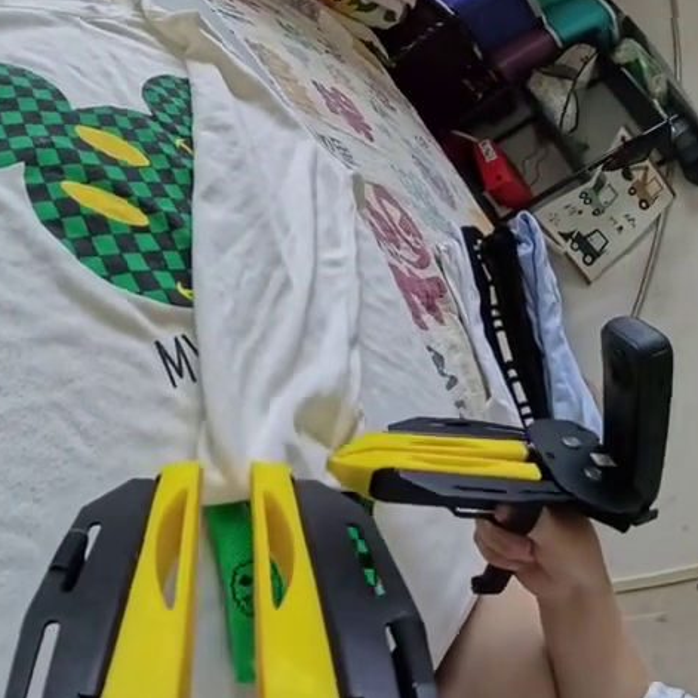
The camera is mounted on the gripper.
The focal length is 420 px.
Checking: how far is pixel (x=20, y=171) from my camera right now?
20.3 centimeters
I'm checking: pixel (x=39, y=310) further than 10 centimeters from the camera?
Yes
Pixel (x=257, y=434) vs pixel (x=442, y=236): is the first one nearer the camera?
Yes
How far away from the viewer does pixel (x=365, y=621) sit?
7.0 centimeters
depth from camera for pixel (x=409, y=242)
69.9 centimeters
